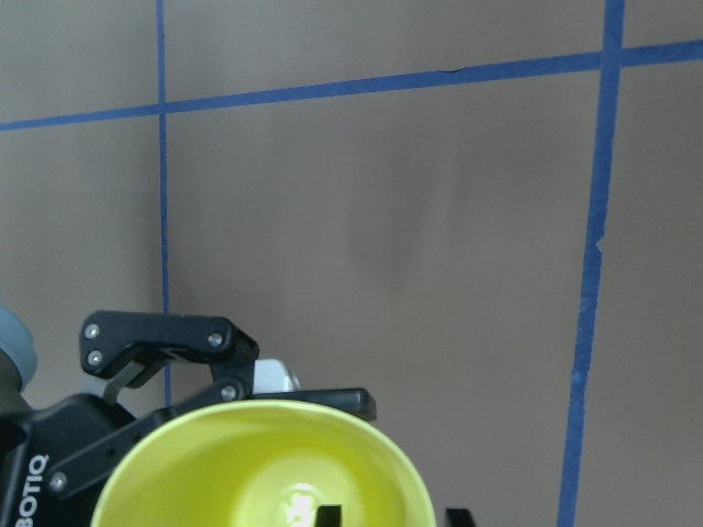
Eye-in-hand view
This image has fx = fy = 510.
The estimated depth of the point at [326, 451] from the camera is eighteen centimetres.
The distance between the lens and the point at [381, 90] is thirty-six centimetres.
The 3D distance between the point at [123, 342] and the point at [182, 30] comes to thirty-seven centimetres.
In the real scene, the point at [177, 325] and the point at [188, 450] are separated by five centimetres, point to point.
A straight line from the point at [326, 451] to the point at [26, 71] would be sixty-eight centimetres long.
